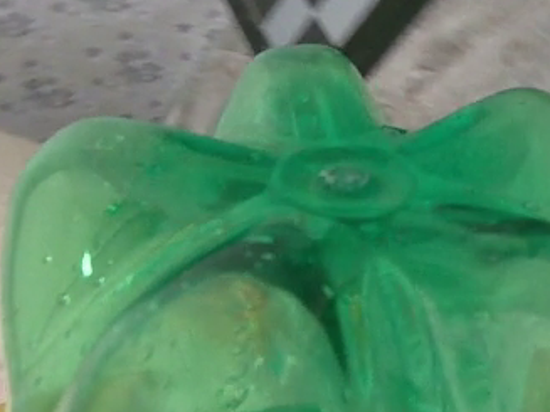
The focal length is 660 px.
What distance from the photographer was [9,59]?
59.1 centimetres

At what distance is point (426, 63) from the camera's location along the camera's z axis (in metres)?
0.400

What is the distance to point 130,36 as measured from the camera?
2.011 ft

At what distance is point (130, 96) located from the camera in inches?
26.08

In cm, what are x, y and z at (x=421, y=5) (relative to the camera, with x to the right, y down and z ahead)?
(9.2, -12.7, 40.0)

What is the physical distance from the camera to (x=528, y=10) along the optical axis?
0.348m

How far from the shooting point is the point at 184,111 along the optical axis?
2.056ft

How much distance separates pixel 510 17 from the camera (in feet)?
1.169

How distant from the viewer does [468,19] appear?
0.380 m

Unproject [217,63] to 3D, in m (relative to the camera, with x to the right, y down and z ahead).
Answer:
(-0.052, -0.131, 0.597)

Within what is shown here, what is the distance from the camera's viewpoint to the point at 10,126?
0.643 metres

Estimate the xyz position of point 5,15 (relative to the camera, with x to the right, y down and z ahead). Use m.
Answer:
(-0.229, -0.163, 0.562)
